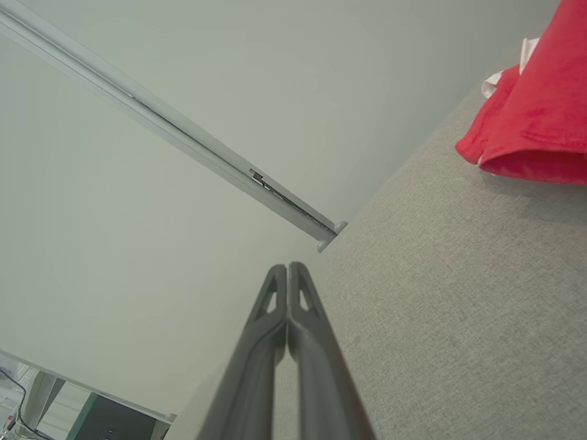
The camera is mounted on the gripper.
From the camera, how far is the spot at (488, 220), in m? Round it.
0.24 m
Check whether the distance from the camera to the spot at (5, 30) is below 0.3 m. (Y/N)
N
